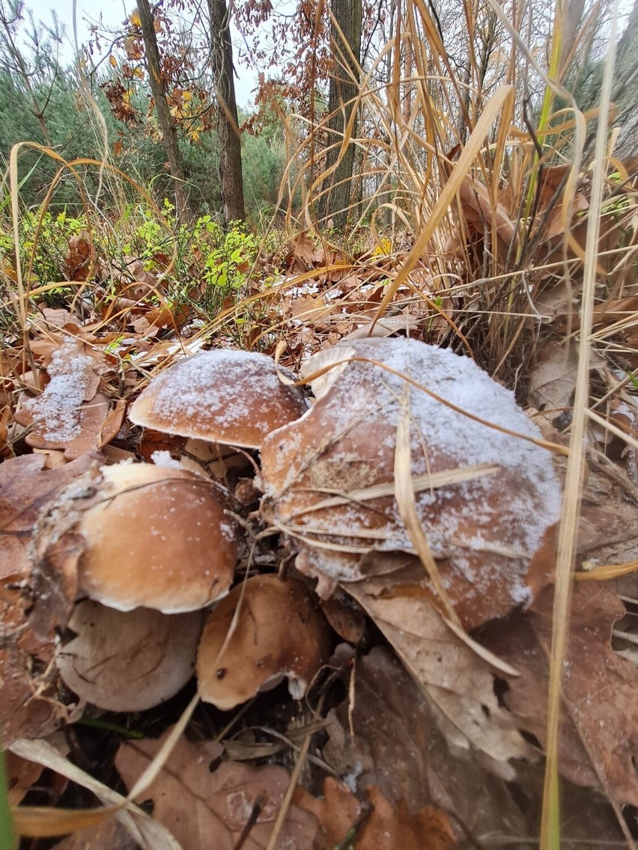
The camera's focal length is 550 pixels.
Does the brown mushroom cap at (442, 441) surpass 20 centimetres in width? (Y/N)
N
